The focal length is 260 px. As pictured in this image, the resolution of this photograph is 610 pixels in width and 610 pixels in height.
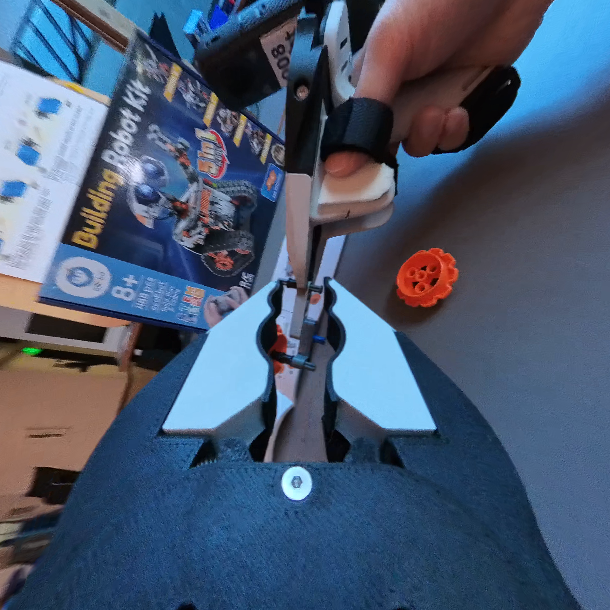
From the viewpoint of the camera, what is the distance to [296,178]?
13.8 centimetres

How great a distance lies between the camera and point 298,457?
0.224m

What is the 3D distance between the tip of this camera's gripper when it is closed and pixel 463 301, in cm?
9.6

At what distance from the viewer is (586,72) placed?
5.32 inches

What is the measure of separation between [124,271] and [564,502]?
1.281ft

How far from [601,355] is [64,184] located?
56.9 cm

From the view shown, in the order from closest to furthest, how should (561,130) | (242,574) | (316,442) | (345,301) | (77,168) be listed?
(242,574) < (345,301) < (561,130) < (316,442) < (77,168)

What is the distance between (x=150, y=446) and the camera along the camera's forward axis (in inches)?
2.37

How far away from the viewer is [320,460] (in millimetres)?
206

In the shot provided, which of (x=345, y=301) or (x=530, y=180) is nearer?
(x=345, y=301)

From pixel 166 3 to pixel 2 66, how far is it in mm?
5152

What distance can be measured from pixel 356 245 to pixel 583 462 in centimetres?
19.2

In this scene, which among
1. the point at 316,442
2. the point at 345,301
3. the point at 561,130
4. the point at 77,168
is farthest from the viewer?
the point at 77,168

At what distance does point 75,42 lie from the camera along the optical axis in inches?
124.88

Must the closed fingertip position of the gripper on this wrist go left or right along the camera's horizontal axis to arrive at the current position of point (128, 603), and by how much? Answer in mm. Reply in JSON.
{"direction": "left", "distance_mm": 25}

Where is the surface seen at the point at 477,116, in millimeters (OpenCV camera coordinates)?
(93, -102, 139)

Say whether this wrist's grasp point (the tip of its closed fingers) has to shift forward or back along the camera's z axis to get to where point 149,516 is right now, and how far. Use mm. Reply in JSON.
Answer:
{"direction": "back", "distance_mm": 107}

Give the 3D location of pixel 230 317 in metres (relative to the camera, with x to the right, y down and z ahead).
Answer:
(-0.030, 0.005, 0.103)

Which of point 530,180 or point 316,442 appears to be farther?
point 316,442

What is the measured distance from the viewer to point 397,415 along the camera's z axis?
6.6 centimetres

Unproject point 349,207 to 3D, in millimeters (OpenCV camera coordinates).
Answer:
(25, -54, 143)

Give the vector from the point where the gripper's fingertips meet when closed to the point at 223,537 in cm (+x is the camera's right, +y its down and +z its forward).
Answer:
(-1.3, 5.4, -10.9)

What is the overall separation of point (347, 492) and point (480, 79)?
7.63 inches

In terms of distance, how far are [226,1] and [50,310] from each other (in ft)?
8.935

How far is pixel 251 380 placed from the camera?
76 millimetres

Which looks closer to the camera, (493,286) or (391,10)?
(391,10)

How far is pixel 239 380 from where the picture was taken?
0.076m
